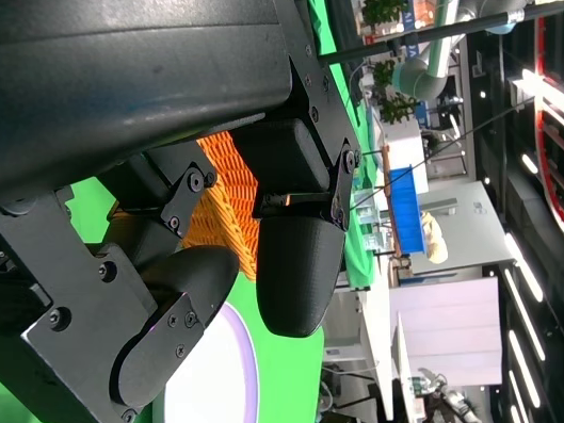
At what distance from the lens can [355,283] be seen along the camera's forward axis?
113.9 centimetres

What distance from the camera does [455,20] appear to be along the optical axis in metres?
1.50

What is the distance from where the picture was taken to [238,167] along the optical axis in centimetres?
55.7

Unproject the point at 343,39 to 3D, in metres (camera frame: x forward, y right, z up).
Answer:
(1.111, 0.165, 0.457)

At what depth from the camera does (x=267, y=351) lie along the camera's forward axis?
629 millimetres

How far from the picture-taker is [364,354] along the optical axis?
1404 mm

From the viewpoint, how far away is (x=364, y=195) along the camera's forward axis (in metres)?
1.16

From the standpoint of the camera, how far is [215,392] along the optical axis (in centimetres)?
45.7

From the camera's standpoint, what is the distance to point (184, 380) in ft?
1.33

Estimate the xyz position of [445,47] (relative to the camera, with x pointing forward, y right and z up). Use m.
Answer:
(1.427, 0.566, 0.570)

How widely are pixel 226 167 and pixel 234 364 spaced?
0.804ft

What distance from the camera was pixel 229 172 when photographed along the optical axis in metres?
0.55

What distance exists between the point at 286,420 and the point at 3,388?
497 millimetres

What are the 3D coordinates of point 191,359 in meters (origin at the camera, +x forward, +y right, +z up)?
(0.419, -0.090, -0.148)
